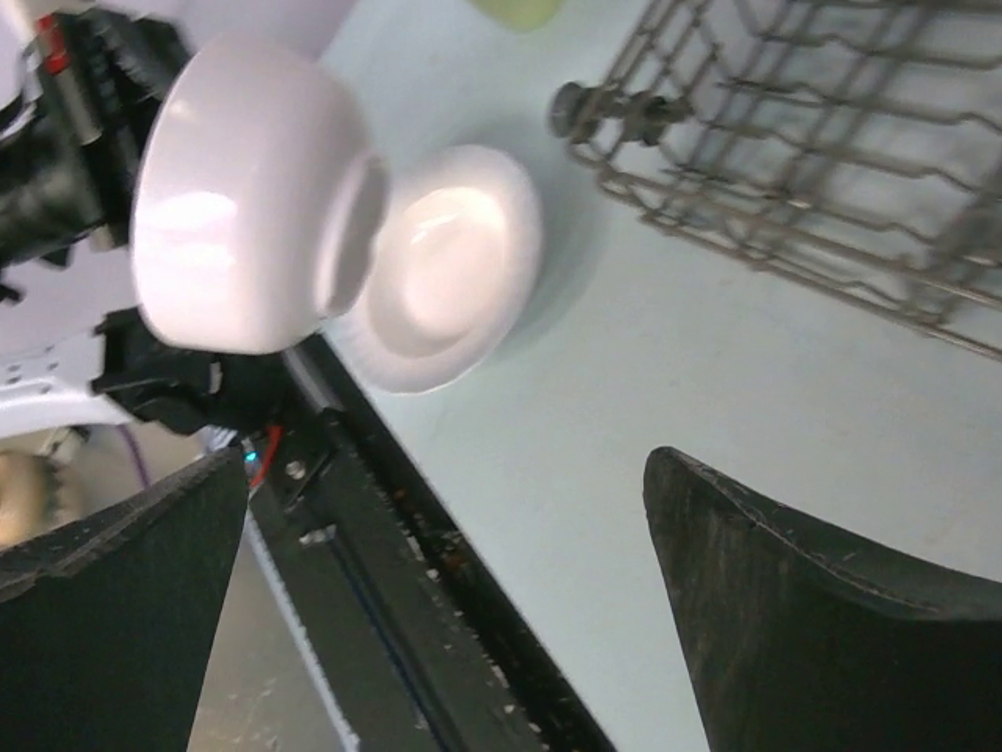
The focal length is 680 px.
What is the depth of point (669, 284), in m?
0.396
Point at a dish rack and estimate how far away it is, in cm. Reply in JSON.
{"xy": [852, 140], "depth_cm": 35.0}
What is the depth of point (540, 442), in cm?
42.3
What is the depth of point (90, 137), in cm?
27.4
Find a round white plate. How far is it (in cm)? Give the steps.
Location: (456, 267)
Edges: (392, 392), (504, 154)
Size in the image = √((504 - 392)² + (392 - 154)²) = 263 px
Physical size ≈ 18.0 cm
Depth = focal length · physical size / size in the image = 680 · 18.0 / 263 = 46.5 cm
